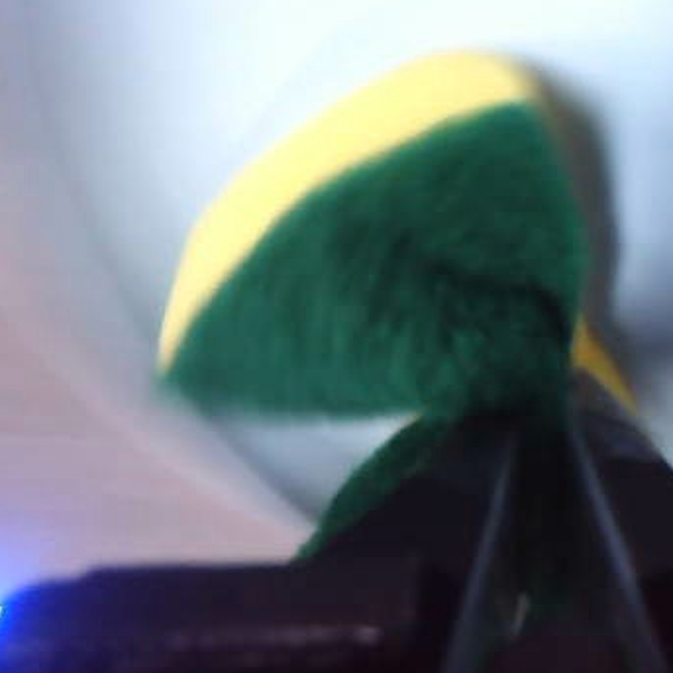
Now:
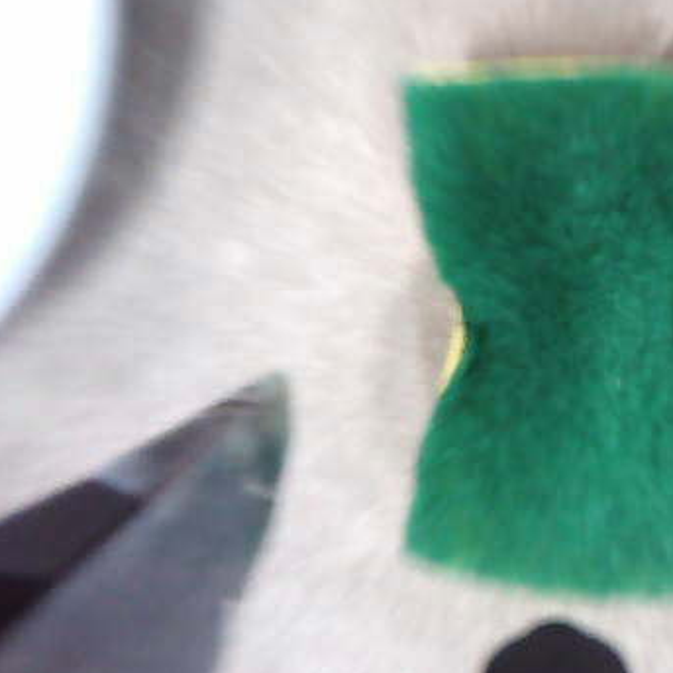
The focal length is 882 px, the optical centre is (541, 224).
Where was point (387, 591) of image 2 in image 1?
on the gripper
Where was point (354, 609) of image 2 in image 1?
on the gripper
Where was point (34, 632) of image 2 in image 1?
on the gripper
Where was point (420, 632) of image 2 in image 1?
on the gripper
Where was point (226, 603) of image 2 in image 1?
on the gripper
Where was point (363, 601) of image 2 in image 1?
on the gripper
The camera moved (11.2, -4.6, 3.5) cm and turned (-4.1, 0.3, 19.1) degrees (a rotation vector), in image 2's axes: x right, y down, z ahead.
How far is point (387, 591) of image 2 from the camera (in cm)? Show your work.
In image 1: it moves with the camera, so can't triangulate
Estimated depth ≈ 5.8 cm
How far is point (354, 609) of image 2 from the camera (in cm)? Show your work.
In image 1: it moves with the camera, so can't triangulate
Estimated depth ≈ 5.5 cm
